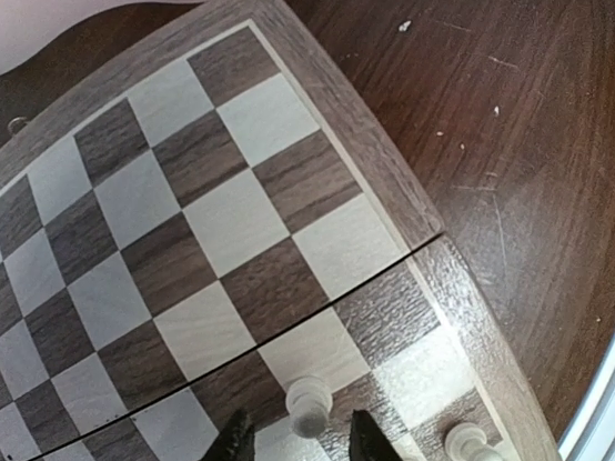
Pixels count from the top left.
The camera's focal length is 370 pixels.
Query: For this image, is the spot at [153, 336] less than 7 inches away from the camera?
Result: yes
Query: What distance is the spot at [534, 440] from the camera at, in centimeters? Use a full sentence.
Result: Looking through the camera, the spot at [534, 440] is about 12 centimeters away.
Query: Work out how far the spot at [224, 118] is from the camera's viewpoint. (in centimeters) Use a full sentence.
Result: From the lens, the spot at [224, 118] is about 14 centimeters away.
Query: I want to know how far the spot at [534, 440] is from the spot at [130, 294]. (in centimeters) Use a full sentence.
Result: The estimated distance from the spot at [130, 294] to the spot at [534, 440] is 18 centimeters.
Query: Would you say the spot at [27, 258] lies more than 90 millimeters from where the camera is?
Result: yes
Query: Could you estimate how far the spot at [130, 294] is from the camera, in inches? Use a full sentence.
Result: Looking through the camera, the spot at [130, 294] is about 5 inches away.
